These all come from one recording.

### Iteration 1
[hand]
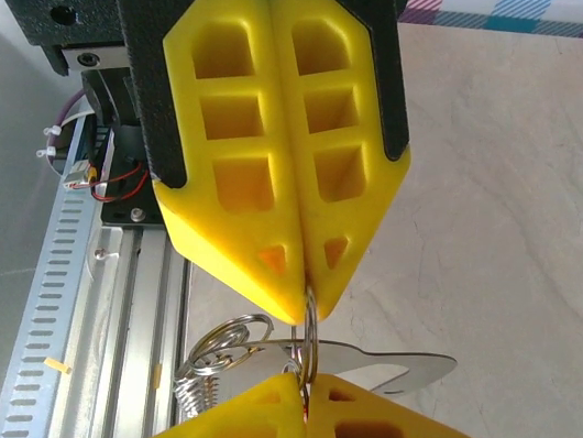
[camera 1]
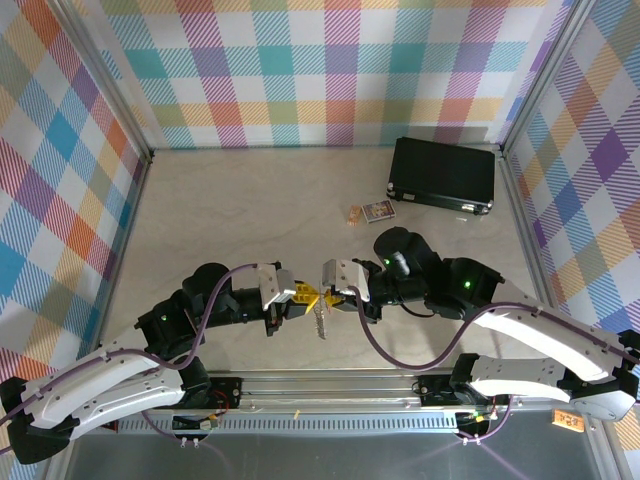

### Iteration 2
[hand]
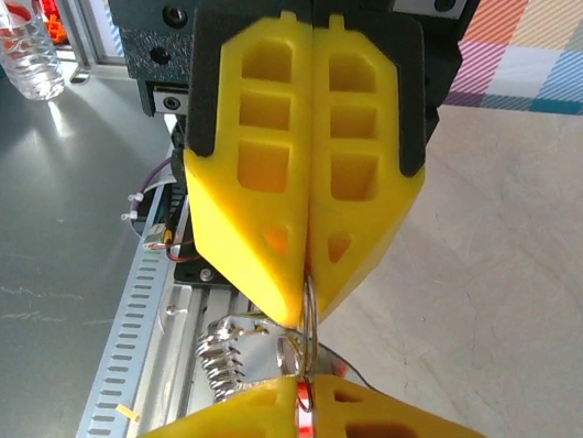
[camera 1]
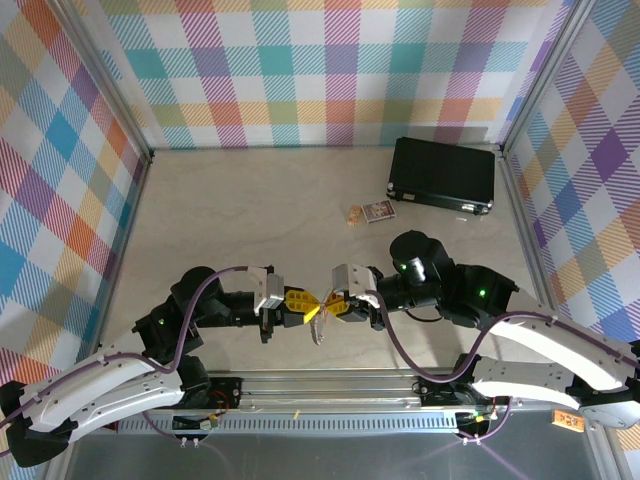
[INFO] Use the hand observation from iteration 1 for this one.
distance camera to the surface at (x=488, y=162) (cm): 51.4
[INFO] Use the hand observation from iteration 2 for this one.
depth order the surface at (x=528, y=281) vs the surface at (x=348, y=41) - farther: surface at (x=528, y=281)
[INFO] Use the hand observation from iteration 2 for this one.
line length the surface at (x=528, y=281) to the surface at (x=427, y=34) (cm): 43.2
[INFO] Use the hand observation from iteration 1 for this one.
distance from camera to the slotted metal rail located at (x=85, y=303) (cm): 37.6
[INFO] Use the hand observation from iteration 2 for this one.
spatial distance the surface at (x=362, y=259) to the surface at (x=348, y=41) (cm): 4.9
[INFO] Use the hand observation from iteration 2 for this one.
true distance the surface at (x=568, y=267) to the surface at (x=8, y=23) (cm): 73.4
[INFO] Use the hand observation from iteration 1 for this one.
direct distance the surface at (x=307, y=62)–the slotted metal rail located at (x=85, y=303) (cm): 35.8
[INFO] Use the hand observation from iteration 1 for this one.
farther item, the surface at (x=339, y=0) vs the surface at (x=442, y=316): surface at (x=442, y=316)
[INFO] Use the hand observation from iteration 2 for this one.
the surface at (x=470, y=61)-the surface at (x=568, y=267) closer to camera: surface at (x=568, y=267)
